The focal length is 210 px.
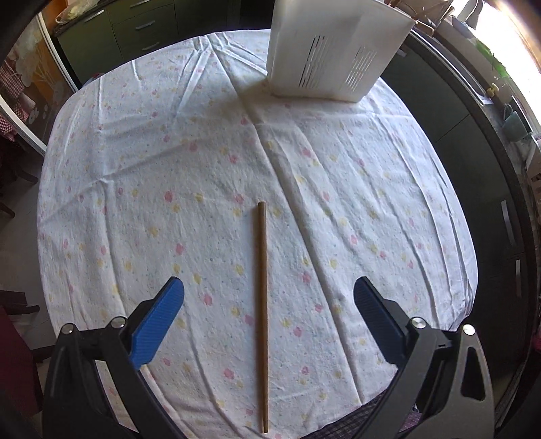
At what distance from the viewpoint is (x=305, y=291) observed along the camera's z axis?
172mm

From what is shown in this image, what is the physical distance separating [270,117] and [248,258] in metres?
0.156

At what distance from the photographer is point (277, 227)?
0.601 ft

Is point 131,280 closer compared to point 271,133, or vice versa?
point 131,280

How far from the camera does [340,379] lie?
151 mm

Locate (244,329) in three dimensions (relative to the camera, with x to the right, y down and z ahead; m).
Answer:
(-0.020, 0.090, 0.157)

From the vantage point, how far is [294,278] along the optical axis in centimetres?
17.4

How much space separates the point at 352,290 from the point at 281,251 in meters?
0.077

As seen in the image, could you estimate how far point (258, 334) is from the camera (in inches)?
6.20

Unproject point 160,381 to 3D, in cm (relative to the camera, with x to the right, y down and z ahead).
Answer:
(-10.1, 14.9, 13.1)

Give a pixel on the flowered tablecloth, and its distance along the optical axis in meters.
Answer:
[169,175], 0.184 meters

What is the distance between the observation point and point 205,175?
188mm

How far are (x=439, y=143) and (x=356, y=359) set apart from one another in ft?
2.001

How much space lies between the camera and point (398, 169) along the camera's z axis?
0.222m

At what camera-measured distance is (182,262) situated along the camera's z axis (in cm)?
16.6

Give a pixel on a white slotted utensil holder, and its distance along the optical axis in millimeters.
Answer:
(333,50), 154 millimeters

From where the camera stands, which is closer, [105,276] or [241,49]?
[105,276]

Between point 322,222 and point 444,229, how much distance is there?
193mm

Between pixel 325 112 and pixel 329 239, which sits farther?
pixel 325 112

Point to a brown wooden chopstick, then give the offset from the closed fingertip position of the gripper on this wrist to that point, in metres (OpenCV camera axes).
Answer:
[263,314], offset (-0.004, 0.043, 0.031)
